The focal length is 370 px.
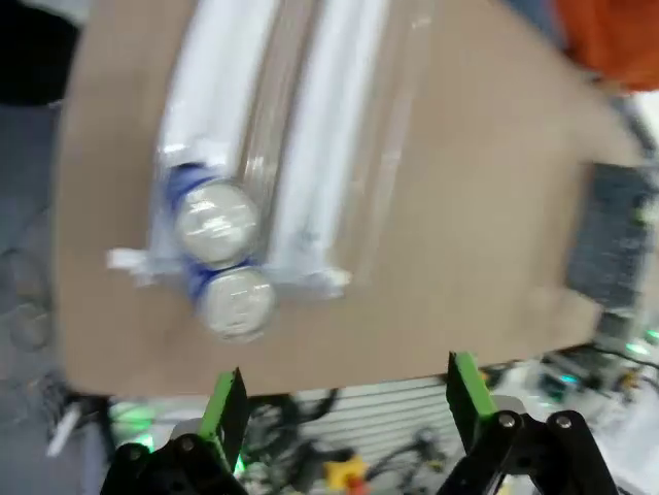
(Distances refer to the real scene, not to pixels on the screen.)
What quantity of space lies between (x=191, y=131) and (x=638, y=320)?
2.75 m

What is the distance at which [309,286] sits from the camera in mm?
396

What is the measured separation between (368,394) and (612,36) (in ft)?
2.75

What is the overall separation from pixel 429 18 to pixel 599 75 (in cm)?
46.4

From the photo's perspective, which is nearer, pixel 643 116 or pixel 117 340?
pixel 117 340

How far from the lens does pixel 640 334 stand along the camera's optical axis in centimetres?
207.0

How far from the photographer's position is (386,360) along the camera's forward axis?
511mm

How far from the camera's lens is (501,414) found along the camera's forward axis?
0.10 meters

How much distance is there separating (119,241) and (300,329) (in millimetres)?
221

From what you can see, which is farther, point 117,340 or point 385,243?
point 385,243

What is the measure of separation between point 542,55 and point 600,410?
260.6 cm

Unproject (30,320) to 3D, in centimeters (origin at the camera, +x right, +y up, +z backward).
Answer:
(-109.4, -19.2, -99.8)

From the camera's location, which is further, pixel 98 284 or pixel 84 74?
pixel 98 284

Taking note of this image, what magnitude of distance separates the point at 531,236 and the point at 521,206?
71mm

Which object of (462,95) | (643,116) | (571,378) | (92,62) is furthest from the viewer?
(571,378)

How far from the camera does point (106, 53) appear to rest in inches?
9.29

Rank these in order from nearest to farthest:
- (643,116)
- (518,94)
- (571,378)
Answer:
(518,94), (643,116), (571,378)

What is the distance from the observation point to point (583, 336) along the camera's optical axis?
0.88 m

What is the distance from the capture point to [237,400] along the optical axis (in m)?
0.13

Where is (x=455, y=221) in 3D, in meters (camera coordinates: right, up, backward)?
(0.161, 0.061, -0.484)

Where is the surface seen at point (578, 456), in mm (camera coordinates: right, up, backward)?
(62, -49, -73)

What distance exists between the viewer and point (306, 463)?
0.67 meters

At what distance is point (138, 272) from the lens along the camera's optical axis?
1.028ft
